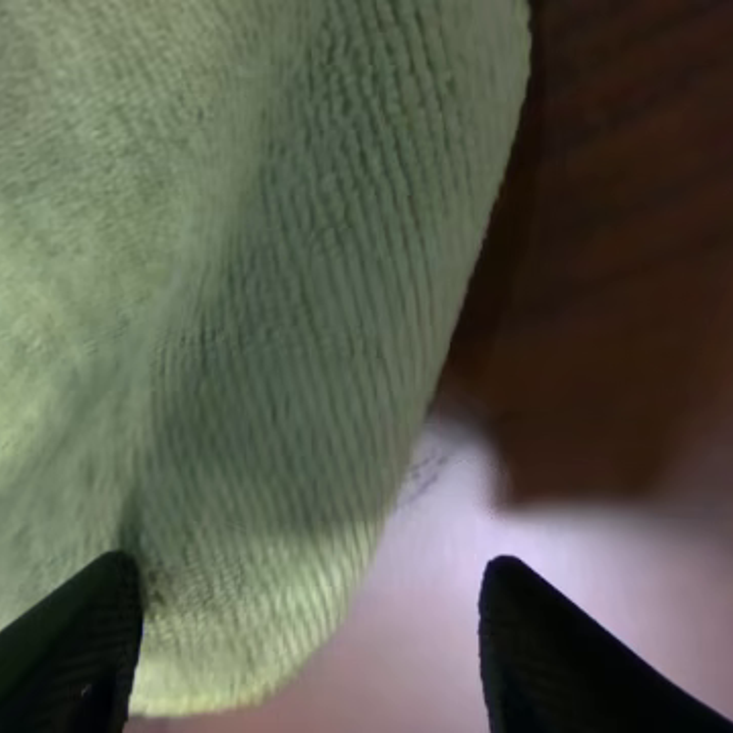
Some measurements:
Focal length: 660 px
Euclidean distance to the lime-green cloth located at x=70, y=231 from fingertips = 7.2 cm
